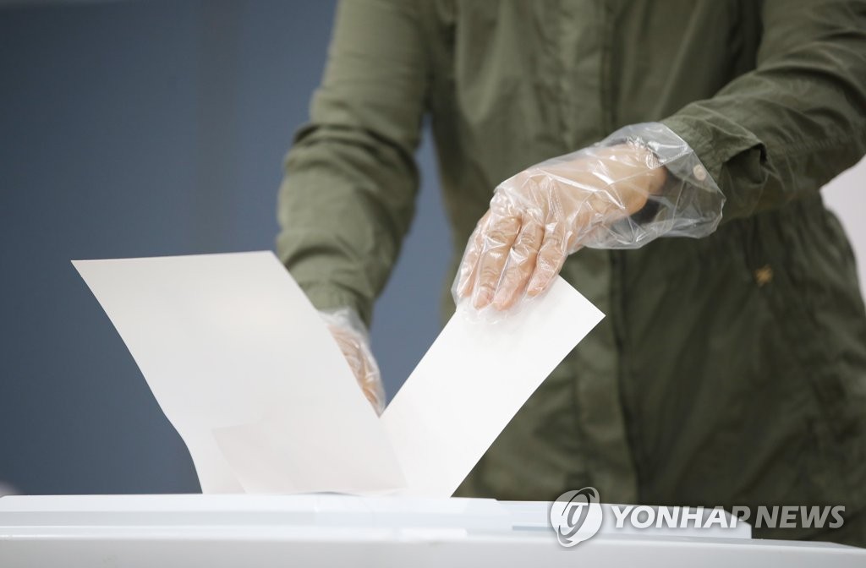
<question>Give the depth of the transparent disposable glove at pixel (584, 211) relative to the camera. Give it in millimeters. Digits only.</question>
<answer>1004</answer>
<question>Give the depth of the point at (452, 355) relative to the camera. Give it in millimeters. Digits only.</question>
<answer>976</answer>
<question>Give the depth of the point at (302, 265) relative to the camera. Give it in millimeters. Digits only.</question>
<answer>1241</answer>
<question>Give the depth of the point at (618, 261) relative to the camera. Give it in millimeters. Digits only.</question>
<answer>1245</answer>
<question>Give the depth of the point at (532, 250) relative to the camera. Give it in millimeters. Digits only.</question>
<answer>991</answer>
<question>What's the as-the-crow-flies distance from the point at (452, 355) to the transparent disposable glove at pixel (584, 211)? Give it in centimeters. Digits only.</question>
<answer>14.5</answer>
